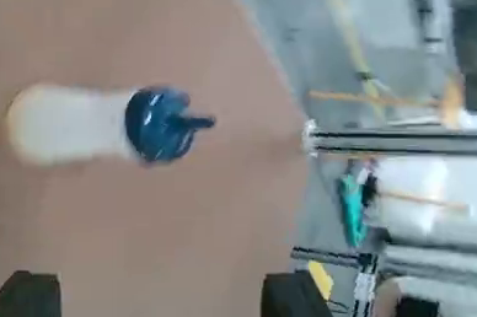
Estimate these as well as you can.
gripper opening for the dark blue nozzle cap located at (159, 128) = 6.0 centimetres
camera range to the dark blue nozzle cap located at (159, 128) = 34.8 centimetres
